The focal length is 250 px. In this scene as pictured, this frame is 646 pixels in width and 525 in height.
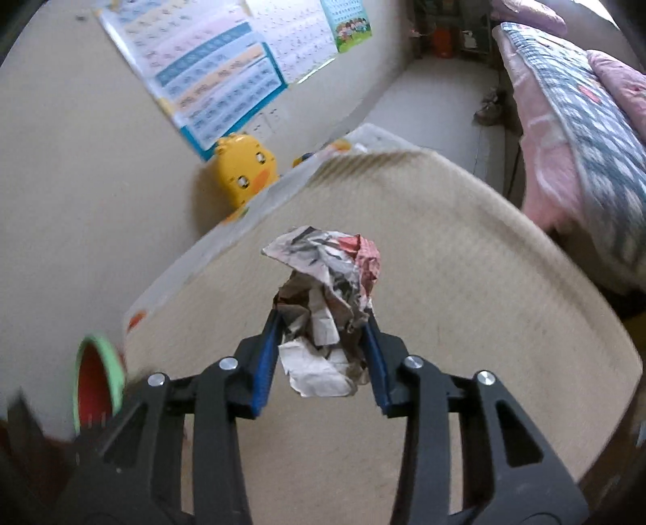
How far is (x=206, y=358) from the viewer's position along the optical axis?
0.23 meters

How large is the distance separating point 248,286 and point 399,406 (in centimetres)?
22.9

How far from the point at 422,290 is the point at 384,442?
0.14m

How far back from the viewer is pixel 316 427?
17.3cm

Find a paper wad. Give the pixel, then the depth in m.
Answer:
(327,307), 0.100 m

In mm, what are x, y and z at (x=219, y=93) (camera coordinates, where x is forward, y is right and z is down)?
(522, -272, -427)

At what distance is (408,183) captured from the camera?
266 mm

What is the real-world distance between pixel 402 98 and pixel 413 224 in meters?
1.29

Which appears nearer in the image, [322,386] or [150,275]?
[322,386]

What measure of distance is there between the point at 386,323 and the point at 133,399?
0.19 metres

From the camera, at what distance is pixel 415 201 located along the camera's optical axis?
0.25 metres

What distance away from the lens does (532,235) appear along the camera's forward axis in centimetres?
18.5

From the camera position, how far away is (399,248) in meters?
0.23

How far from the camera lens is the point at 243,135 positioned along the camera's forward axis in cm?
58.7

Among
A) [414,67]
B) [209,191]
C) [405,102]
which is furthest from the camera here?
[414,67]

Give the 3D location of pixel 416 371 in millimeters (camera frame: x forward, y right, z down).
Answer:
(68, 30, 37)

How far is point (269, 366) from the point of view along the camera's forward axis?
8.1 cm
